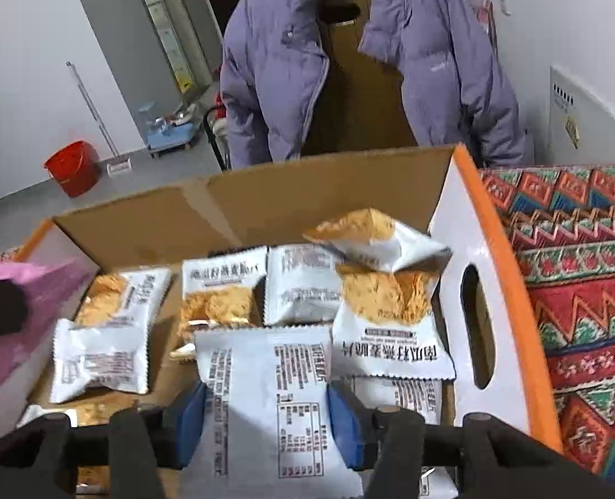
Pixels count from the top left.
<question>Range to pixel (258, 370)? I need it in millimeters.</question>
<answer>about 130mm</answer>
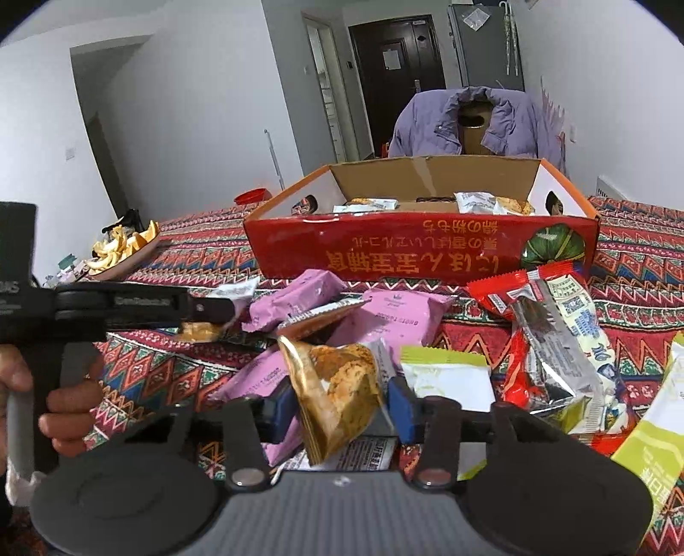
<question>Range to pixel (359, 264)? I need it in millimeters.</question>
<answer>about 286mm</answer>
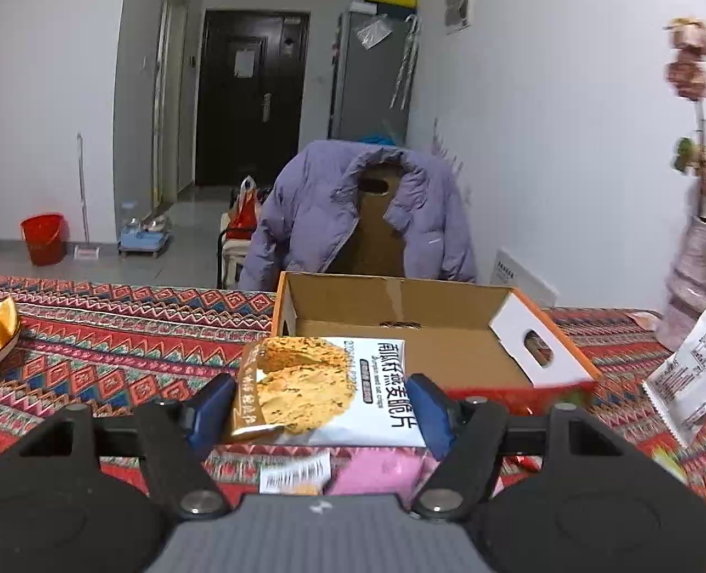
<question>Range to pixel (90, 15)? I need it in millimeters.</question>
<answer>about 1754mm</answer>
